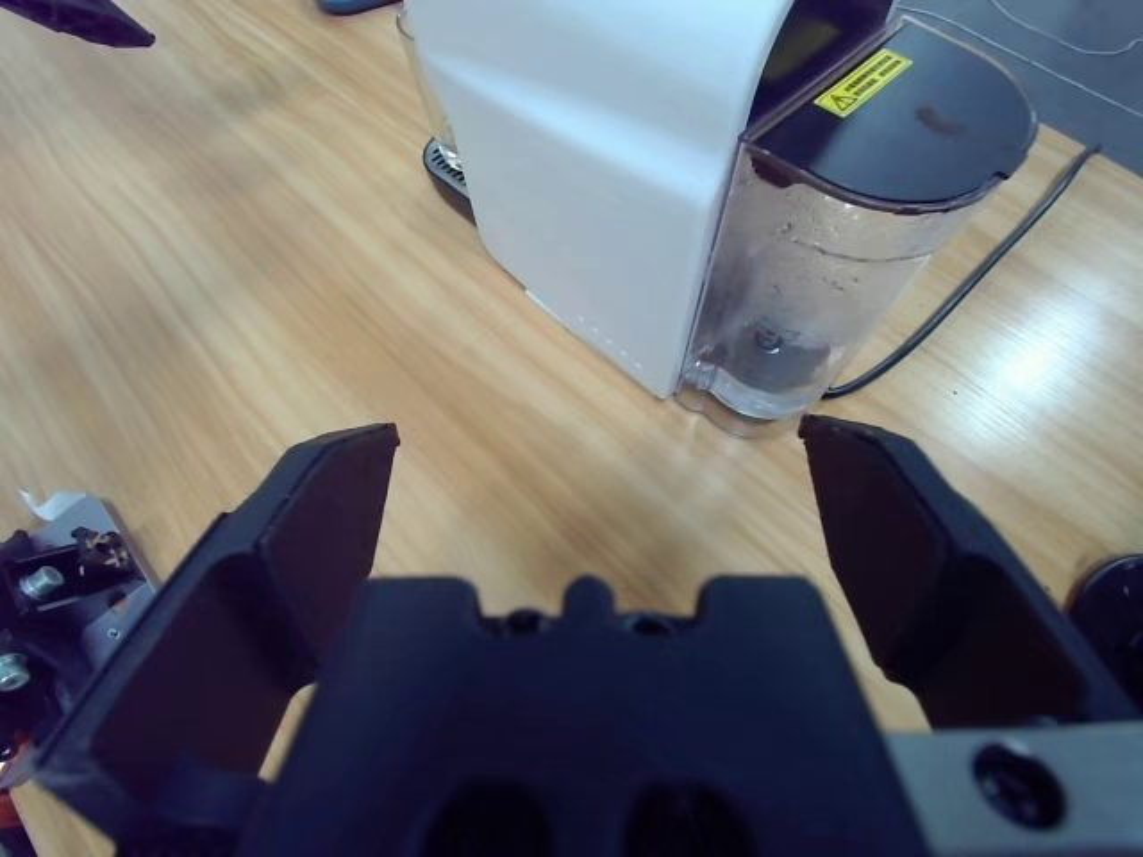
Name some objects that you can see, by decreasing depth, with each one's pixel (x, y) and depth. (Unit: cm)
- white coffee machine: [722, 199], 19.1 cm
- black round object: [954, 125], 17.1 cm
- black round object: [1018, 786], 4.7 cm

